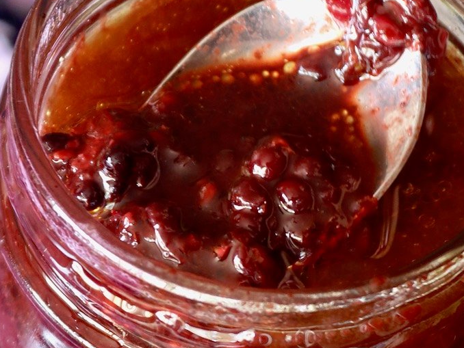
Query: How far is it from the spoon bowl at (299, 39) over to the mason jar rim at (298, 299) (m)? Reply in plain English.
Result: Straight-line distance, the spoon bowl at (299, 39) to the mason jar rim at (298, 299): 0.054 m.
